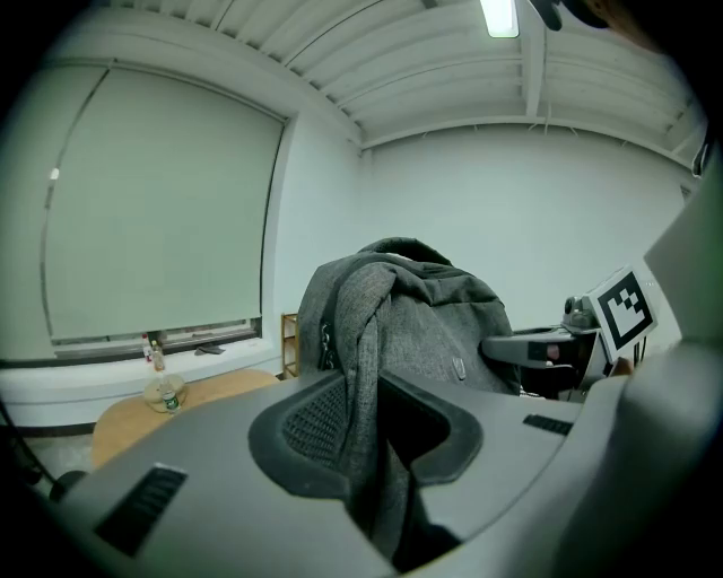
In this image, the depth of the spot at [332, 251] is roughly 83.4 inches.
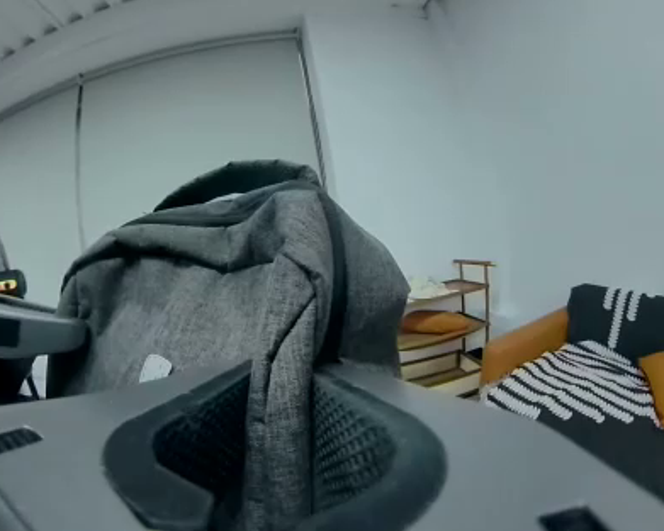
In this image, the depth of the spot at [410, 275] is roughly 76.1 inches.
